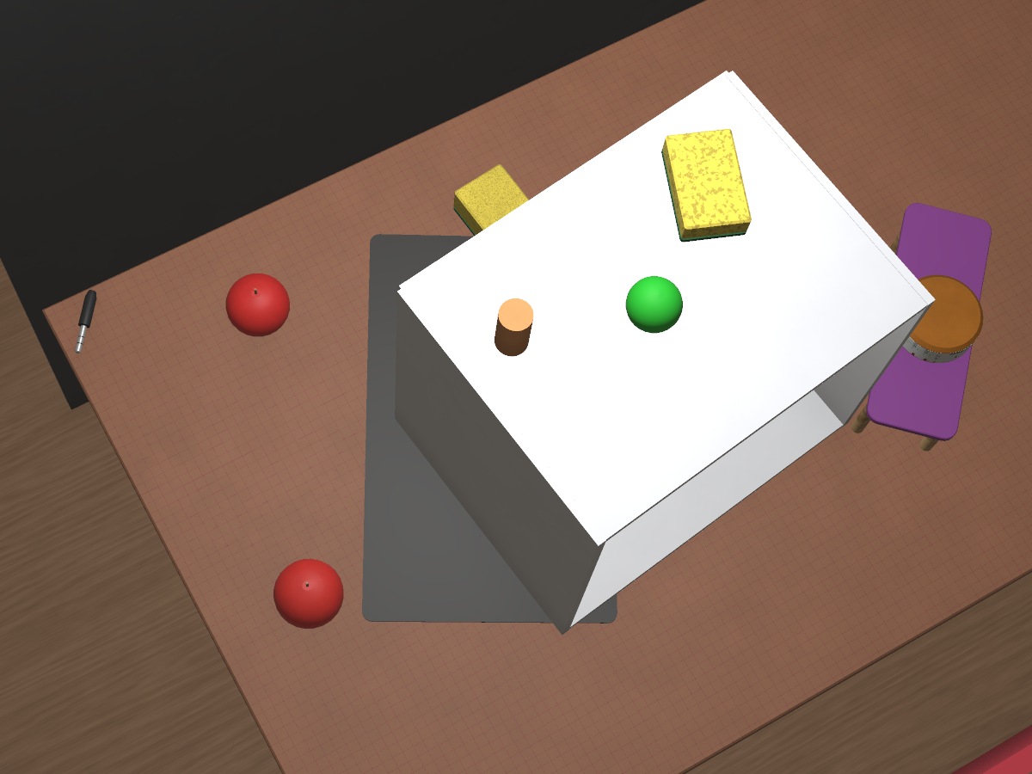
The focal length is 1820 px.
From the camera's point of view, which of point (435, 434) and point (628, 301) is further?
point (435, 434)

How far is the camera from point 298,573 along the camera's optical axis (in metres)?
1.74

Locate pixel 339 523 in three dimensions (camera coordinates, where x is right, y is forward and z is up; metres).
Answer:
(-0.177, 1.824, -0.136)

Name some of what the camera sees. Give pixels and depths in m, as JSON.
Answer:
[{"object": "cylinder", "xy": [513, 327], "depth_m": 1.499}, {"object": "plug", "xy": [85, 317], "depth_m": 1.870}]

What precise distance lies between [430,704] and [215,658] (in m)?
0.73

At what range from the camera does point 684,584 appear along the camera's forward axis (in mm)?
1826

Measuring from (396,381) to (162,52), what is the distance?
43.3 cm

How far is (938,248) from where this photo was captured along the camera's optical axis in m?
1.88

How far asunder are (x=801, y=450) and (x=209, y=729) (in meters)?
0.95

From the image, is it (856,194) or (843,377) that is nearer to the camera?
(843,377)

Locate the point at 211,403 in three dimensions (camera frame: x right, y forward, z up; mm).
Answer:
(-310, 1859, -17)

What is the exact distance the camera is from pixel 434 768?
5.722ft

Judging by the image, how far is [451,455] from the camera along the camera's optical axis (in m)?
1.75

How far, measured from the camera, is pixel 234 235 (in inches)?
75.88

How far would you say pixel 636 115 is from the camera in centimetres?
201.2

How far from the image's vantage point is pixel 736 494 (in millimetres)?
1852

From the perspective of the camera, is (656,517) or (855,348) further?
(656,517)

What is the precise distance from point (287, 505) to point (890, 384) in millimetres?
615
